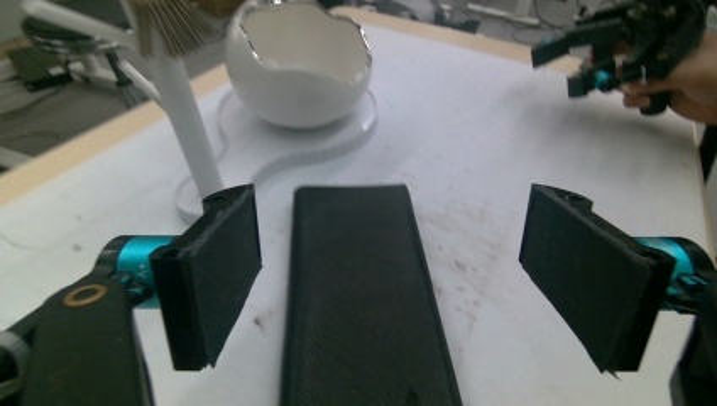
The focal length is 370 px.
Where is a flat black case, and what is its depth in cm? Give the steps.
Pixel: (364, 296)
Edges: (288, 295), (433, 295)
Size in pixels = 433 - 288 = 145 px
Physical size ≈ 9.1 cm
Distance = focal length * physical size / size in pixels = 370 * 9.1 / 145 = 23.2 cm
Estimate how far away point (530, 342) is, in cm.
22.9
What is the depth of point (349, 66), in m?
0.37
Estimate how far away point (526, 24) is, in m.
2.35
